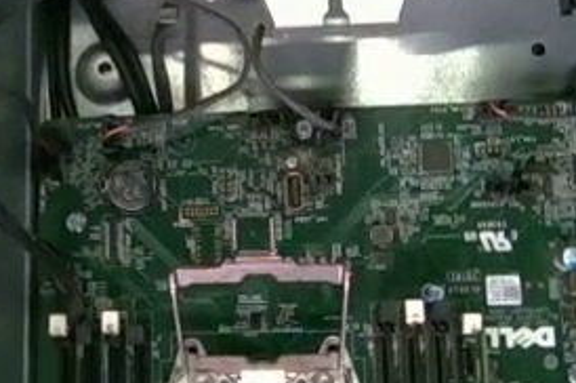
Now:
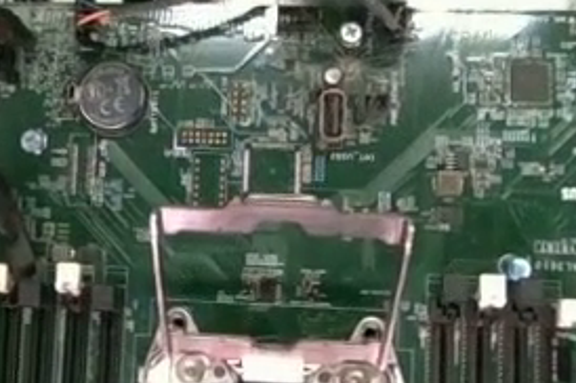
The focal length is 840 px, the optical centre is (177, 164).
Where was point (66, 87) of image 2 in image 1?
[97, 180]
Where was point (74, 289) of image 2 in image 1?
[115, 329]
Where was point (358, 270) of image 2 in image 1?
[320, 302]
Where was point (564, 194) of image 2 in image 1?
[466, 237]
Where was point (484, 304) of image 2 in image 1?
[409, 321]
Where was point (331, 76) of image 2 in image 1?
[290, 163]
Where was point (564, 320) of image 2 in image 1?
[466, 329]
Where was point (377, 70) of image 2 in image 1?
[325, 155]
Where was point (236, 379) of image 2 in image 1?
out of view
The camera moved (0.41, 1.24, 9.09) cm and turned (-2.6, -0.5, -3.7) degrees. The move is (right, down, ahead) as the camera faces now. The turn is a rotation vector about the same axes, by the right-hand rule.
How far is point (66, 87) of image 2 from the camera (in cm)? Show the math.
Same point in image 1: (97, 180)
Lens distortion: small
Corrected for the turn = (97, 180) rotated by (2.6, 0.5, 3.7) degrees = (105, 137)
Shift in y = 137 − 87 = 50 px
Pixels from centre = 137 − 164 = -27 px
Depth = (focal length × move down − pixels from centre × move ahead) ÷ shift = (840 × 1.24 − (-27) × 9.09) ÷ 50 = (1041.6 − (-245.43)) ÷ 50 = 1287.03 ÷ 50 = 25.7 cm
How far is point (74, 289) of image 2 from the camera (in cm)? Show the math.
Same point in image 1: (115, 329)
Lens distortion: small
Corrected for the turn = (115, 329) rotated by (2.6, 0.5, 3.7) degrees = (114, 286)
Shift in x = 114 − 74 = 40 px
Pixels from centre = 114 − 177 = -63 px
Depth = (focal length × move right − pixels from centre × move ahead) ÷ shift = (840 × 0.41 − (-63) × 9.09) ÷ 40 = (344.4 − (-572.67)) ÷ 40 = 917.07 ÷ 40 = 22.9 cm
